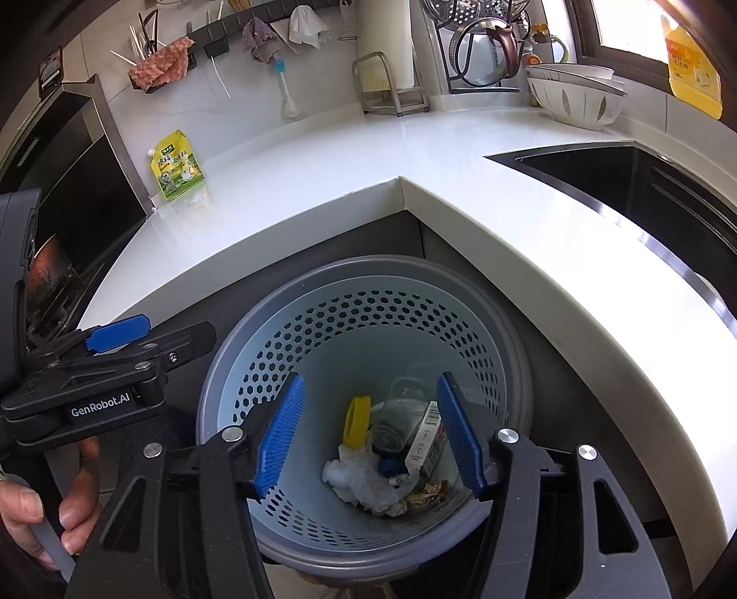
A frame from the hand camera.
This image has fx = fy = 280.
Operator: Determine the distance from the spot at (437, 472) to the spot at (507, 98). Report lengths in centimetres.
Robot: 78.7 centimetres or so.
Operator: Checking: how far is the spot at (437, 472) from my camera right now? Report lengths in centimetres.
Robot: That's 34.2 centimetres.
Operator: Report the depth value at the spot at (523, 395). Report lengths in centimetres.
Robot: Its depth is about 14.7 centimetres.
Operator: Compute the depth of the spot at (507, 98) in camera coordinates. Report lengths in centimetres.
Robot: Roughly 47.5 centimetres.
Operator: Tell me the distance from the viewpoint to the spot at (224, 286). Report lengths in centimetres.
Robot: I'd say 25.0 centimetres.
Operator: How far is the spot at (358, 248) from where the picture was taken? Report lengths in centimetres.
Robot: 28.4 centimetres or so.
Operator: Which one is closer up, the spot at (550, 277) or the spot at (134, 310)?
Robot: That's the spot at (550, 277).
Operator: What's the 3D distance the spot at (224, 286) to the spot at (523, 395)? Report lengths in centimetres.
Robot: Close to 26.6 centimetres.
